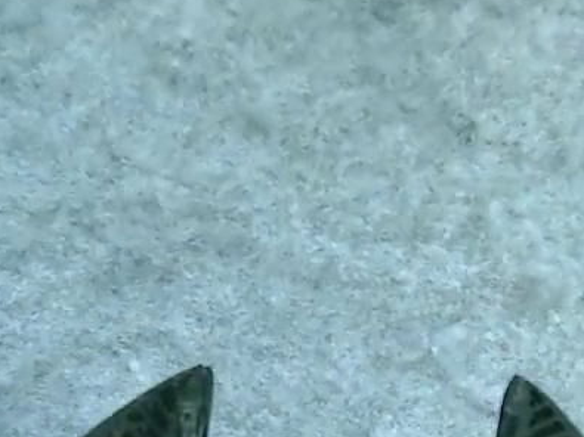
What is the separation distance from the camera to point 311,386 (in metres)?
0.198

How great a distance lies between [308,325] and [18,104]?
0.102 meters

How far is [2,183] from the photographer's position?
0.182 meters

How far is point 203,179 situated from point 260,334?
0.049 m

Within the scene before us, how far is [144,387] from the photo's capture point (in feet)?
0.632

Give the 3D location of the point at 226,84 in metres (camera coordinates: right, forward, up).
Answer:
(-0.018, 0.186, 0.037)

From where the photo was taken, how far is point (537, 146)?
19.9 centimetres

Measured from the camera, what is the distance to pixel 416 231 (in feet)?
0.647

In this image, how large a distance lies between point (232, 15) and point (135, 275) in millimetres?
77

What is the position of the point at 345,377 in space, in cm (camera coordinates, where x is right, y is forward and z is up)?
(1.6, 19.9, -4.8)

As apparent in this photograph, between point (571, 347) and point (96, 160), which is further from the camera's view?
point (571, 347)

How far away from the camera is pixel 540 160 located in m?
0.199

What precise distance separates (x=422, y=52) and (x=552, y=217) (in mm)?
63

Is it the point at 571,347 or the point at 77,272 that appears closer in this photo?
the point at 77,272

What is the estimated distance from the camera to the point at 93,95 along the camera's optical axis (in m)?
0.183

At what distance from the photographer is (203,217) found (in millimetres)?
189

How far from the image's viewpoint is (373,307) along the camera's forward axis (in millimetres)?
198

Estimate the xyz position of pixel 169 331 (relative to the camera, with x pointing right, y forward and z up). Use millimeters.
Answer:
(-36, 191, -33)

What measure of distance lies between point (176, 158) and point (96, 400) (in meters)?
0.075

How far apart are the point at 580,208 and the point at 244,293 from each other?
0.103 metres
